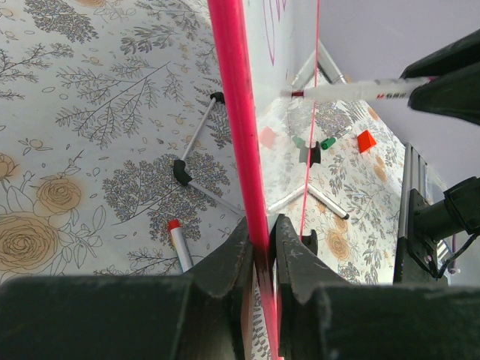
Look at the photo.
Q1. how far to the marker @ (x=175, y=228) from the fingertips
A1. I'd put it at 13.8 cm.

